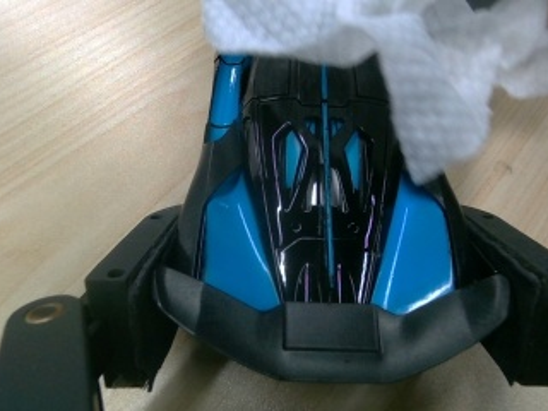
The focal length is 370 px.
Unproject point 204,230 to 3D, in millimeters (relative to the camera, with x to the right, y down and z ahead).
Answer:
(-14, 5, 74)

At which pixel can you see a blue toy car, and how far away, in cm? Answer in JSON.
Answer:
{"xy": [321, 213], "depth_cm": 7.6}

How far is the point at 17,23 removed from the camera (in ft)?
0.542

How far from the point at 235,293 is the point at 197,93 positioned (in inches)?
3.82

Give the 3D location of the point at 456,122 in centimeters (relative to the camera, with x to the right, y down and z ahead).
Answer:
(4.0, -1.8, 8.0)

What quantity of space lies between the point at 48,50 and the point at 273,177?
0.134m

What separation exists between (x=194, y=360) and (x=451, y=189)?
74 mm

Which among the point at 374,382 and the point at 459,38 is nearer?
the point at 374,382

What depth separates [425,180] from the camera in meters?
0.080

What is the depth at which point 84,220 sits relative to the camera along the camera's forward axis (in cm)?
11.5

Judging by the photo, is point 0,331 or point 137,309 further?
point 0,331

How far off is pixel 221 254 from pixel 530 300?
0.054 meters

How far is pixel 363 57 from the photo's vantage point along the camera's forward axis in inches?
3.53

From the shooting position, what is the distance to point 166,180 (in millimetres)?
122

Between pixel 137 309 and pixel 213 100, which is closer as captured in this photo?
pixel 137 309

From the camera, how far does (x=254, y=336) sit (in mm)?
61

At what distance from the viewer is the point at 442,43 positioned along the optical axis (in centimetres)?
9.7

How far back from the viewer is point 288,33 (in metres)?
0.093
